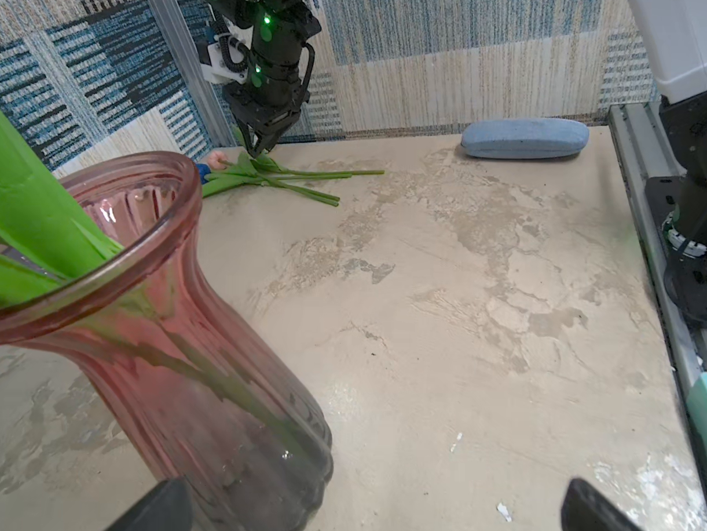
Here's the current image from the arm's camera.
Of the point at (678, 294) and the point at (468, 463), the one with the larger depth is the point at (678, 294).
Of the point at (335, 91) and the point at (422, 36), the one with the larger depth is the point at (335, 91).
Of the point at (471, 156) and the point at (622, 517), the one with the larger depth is the point at (471, 156).
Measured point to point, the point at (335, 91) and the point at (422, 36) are 184 millimetres apart.
